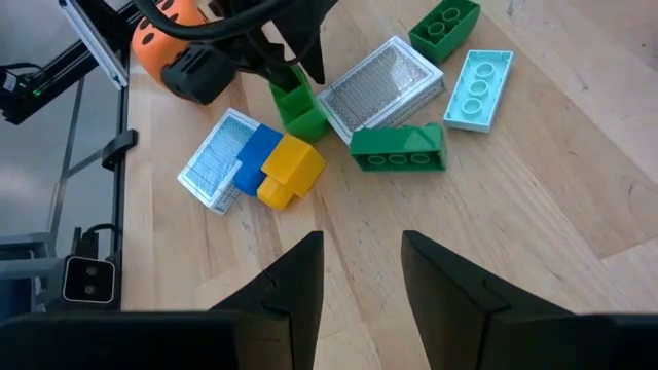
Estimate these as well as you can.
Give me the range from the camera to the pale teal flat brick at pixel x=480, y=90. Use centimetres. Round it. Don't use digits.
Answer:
twenty-four centimetres
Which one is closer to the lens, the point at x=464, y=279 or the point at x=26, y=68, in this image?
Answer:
the point at x=464, y=279
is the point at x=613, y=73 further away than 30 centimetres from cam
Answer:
no
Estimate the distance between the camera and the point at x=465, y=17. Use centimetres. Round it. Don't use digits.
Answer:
twenty-five centimetres
